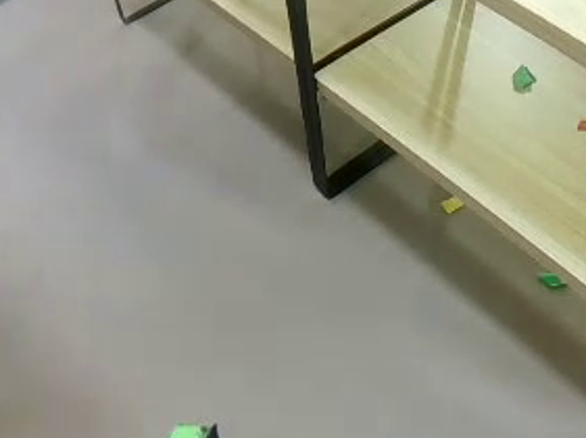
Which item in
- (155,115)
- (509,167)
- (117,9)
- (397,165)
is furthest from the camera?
(117,9)

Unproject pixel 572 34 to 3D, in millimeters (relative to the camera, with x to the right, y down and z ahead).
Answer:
(140, -95, 356)

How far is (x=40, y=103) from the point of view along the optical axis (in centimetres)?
89.3

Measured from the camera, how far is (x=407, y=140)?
1.873 ft

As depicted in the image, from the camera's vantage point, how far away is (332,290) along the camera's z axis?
0.683 metres

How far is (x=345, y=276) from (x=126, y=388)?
225 mm

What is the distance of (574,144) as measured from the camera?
1.803ft

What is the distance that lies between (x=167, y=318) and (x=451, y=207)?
292mm

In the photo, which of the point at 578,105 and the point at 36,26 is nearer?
the point at 578,105

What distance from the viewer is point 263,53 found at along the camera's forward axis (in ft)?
2.931

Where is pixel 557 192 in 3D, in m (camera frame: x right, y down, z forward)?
(0.191, -0.020, 0.523)

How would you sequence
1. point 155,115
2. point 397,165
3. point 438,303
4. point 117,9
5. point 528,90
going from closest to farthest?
point 528,90 < point 438,303 < point 397,165 < point 155,115 < point 117,9

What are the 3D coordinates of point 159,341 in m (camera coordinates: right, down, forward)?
(-0.124, 0.110, 0.676)

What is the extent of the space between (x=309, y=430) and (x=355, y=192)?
0.251 metres

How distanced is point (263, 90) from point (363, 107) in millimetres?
277

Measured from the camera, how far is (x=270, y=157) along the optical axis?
79.1 centimetres

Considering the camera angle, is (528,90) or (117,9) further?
(117,9)

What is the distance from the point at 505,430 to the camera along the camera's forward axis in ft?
1.904

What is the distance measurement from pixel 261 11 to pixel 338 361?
32.6cm

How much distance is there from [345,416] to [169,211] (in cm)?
28.5

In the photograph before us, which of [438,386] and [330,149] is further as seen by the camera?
[330,149]

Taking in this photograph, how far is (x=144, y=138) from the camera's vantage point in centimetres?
83.1

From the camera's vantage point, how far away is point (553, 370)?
607 millimetres
